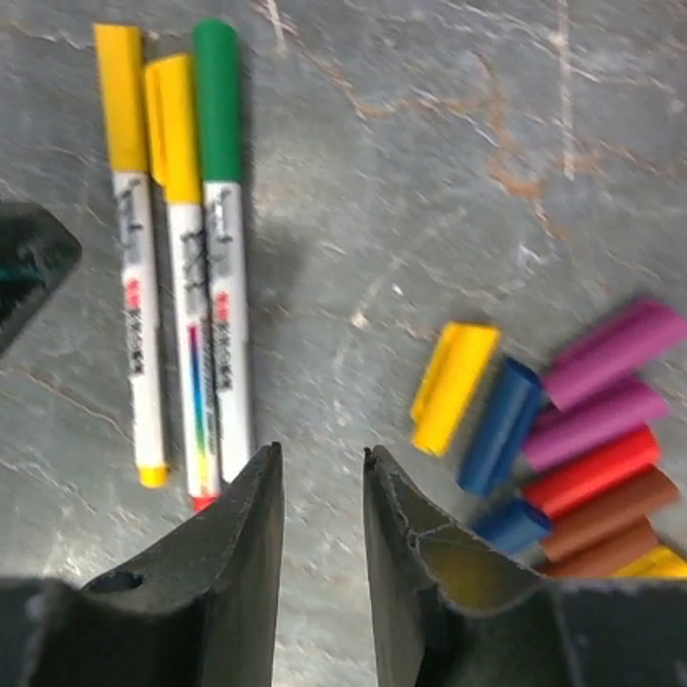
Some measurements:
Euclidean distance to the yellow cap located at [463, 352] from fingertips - 6 centimetres.
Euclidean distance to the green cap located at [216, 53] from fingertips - 12 centimetres.
